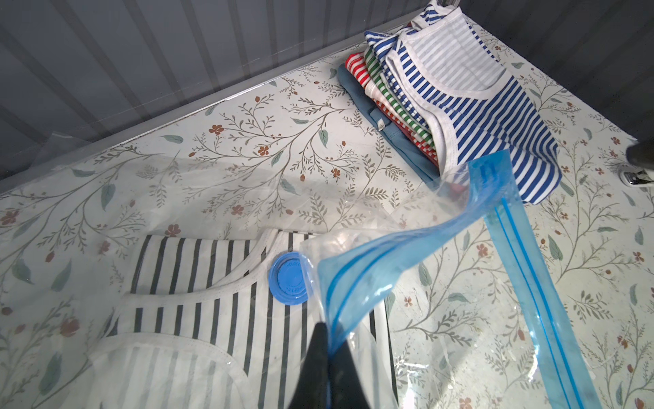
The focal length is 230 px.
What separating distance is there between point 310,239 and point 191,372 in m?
0.161

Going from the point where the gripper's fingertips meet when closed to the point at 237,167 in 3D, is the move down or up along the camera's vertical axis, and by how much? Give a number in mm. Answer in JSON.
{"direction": "up", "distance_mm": 96}

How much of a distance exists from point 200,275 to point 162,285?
3.8 centimetres

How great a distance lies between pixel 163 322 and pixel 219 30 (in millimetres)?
351

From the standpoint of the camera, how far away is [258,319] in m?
0.236

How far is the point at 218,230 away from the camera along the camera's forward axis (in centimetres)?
27.0

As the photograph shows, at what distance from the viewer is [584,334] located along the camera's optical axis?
26.6cm

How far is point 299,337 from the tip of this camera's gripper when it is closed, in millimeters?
162

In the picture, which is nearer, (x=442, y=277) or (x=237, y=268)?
(x=237, y=268)

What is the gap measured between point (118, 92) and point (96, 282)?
22.5 centimetres

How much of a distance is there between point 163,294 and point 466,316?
0.331 meters

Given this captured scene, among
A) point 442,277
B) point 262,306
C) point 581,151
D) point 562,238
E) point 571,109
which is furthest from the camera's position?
point 571,109

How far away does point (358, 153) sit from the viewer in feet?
1.110

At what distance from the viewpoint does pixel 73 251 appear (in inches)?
9.65

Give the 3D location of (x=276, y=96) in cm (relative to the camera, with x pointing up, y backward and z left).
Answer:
(15.9, -36.5, 8.0)

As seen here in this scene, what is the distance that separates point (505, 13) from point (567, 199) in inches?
16.56

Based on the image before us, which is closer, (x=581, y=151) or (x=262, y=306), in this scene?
(x=262, y=306)

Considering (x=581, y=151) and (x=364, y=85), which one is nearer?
(x=364, y=85)

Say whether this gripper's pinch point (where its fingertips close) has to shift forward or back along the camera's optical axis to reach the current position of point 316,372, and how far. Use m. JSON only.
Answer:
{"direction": "back", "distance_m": 0.026}

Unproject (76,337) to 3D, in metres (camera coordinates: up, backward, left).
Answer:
(-0.118, -0.215, 0.236)

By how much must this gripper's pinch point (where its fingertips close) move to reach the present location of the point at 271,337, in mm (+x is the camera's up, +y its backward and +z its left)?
(-76, -136, 56)

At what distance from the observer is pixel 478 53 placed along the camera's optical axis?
1.137 ft

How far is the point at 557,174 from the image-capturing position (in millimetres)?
251

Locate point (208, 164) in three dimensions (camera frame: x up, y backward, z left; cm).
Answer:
(4.8, -30.4, 15.7)

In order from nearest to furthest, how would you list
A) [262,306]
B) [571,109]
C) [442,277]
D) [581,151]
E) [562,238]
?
[262,306] → [442,277] → [562,238] → [581,151] → [571,109]

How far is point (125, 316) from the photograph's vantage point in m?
0.225

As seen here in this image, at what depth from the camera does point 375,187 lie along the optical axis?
0.317m
